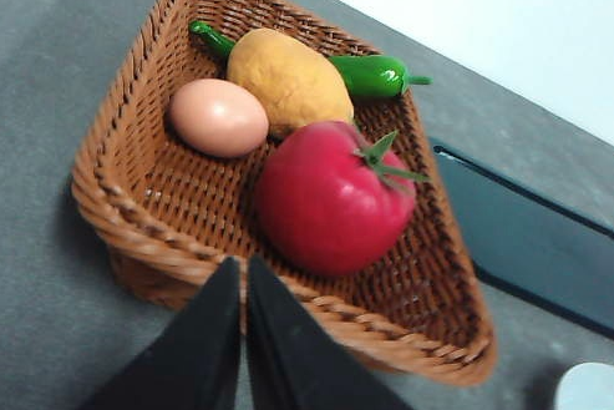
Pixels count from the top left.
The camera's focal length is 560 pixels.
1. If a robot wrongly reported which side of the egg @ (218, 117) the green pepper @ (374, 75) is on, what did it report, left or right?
Left
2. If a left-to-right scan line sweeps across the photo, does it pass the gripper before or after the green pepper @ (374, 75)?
Before
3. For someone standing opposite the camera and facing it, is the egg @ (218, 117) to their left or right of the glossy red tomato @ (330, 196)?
Right
